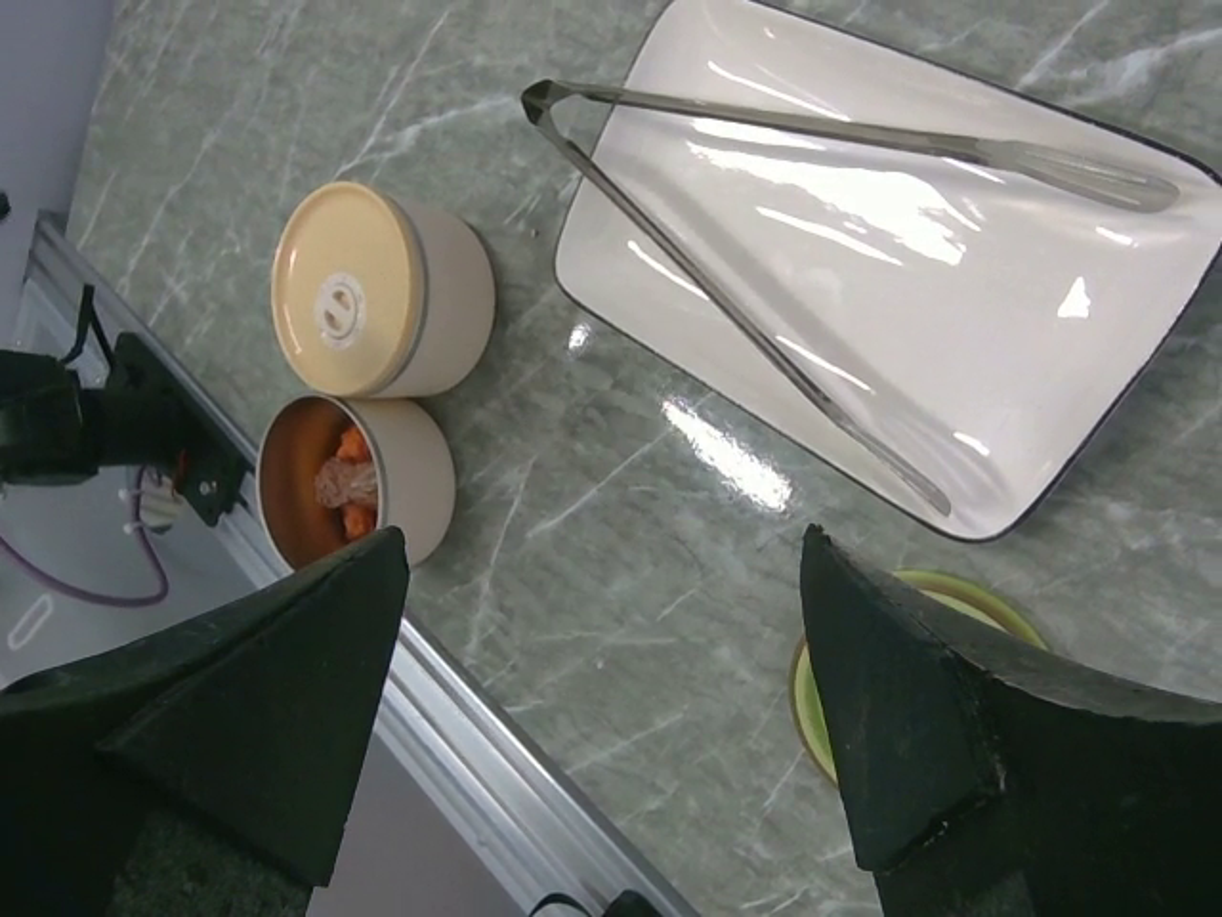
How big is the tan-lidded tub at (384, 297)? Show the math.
Actual span ≈ 13.1 cm
Opposite edges: (272, 289), (493, 289)
Span in the image = 493 − 272 = 221 px
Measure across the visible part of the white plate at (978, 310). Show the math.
Actual span ≈ 25.0 cm
Opposite edges: (606, 129), (1133, 377)
Span in the image = √((1133 − 606)² + (377 − 129)²) = 582 px
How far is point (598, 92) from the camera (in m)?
0.363
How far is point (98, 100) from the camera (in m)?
0.664
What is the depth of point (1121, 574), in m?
0.291
